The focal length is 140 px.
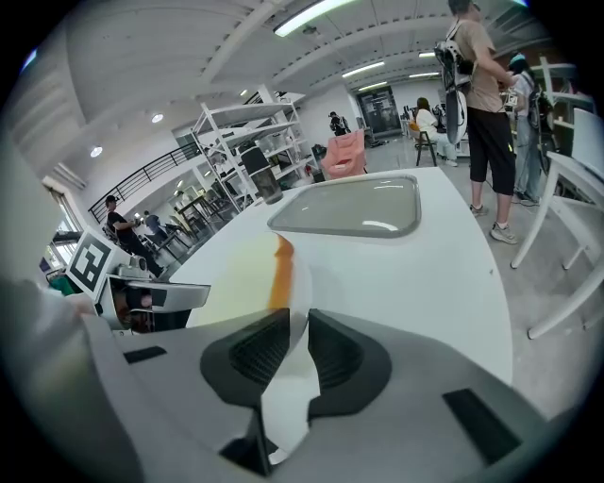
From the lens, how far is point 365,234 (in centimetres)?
22.0

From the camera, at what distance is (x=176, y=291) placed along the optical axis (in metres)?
0.122

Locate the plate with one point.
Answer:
(288, 397)

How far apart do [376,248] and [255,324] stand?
185 millimetres

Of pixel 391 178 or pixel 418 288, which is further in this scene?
pixel 391 178

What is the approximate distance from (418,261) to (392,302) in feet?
0.218

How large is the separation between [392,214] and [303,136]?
11.247ft

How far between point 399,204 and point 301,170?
139.87 inches

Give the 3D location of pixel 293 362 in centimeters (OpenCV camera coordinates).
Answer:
(-0.9, 12.9, 12.1)

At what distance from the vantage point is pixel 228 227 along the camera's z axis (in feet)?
1.904

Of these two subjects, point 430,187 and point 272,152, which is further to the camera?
point 272,152

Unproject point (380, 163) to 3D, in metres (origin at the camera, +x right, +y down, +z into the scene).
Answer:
(1.785, -1.695, 2.750)

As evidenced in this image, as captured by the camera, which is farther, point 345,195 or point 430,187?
point 345,195

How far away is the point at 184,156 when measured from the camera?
5.671 meters

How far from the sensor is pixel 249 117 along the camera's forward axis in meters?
2.119

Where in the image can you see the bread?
[246, 274]

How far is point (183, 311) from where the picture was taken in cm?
13.1

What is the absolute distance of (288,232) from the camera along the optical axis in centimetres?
33.3

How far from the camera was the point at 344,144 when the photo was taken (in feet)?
6.818
